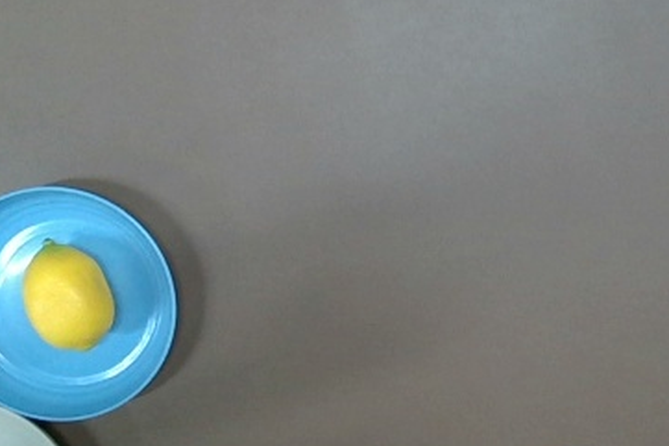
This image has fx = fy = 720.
Query: In which direction, right or left, would the lemon travel across the frame if it were brought toward the middle?
Result: Right
Query: Between saying the lemon is on the photo's right and saying it is on the photo's left, which is accurate, the second or the first?
Result: The second
